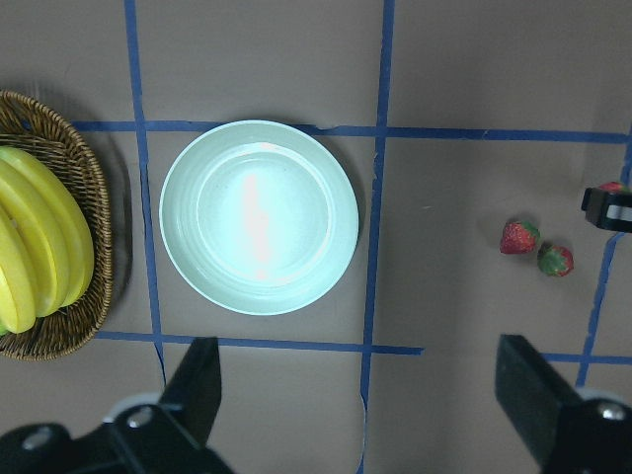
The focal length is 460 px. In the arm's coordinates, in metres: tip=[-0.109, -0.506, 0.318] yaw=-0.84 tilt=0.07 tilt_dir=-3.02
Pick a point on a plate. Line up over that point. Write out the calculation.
Plate: at (260, 207)
Where the gripper would land: (354, 196)
Offset right in the picture ≈ -0.096 m
Offset up in the picture ≈ -0.014 m
Picture right, in the arm's axes = (cos(yaw), sin(yaw)) = (cos(-0.84), sin(-0.84)) = (0.667, -0.745)
Picture up, in the arm's axes = (-sin(yaw), cos(yaw)) = (0.745, 0.667)
Move = offset right × picture right + offset up × picture up = -0.096 × (0.667, -0.745) + (-0.014) × (0.745, 0.667) = (-0.074, 0.062) m
New position = tip + move = (-0.109, -0.506) + (-0.074, 0.062) = (-0.183, -0.444) m
Distance to move = √((-0.074)² + 0.062²) = 0.097 m
Lined up already (within 0.02 m)? 0.097 ≥ 0.02, so no
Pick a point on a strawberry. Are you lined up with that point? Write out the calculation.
Strawberry: at (520, 236)
Where the gripper would land: (354, 196)
Offset right in the picture ≈ 0.159 m
Offset up in the picture ≈ -0.040 m
Picture right, in the arm's axes = (cos(yaw), sin(yaw)) = (cos(-0.84), sin(-0.84)) = (0.667, -0.745)
Picture up, in the arm's axes = (-sin(yaw), cos(yaw)) = (0.745, 0.667)
Move = offset right × picture right + offset up × picture up = 0.159 × (0.667, -0.745) + (-0.040) × (0.745, 0.667) = (0.076, -0.145) m
New position = tip + move = (-0.109, -0.506) + (0.076, -0.145) = (-0.033, -0.651) m
Distance to move = √(0.076² + (-0.145)²) = 0.164 m
Lined up (within 0.02 m)? 0.164 ≥ 0.02, so no
